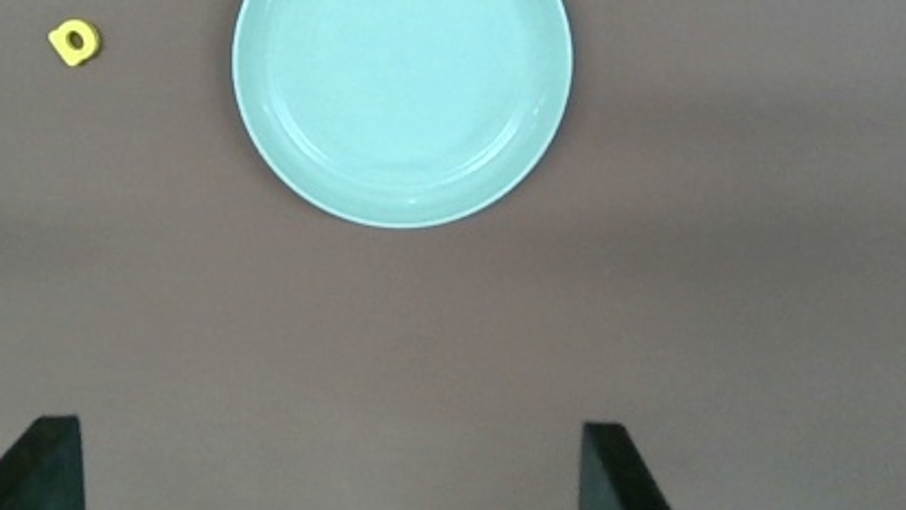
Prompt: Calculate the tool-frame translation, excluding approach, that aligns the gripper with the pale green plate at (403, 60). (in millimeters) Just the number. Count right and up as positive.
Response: 19, 62

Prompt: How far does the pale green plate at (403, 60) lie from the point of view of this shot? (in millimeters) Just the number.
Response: 516

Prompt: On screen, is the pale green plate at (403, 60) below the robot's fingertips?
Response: no

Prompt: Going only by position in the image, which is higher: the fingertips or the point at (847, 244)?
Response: the point at (847, 244)

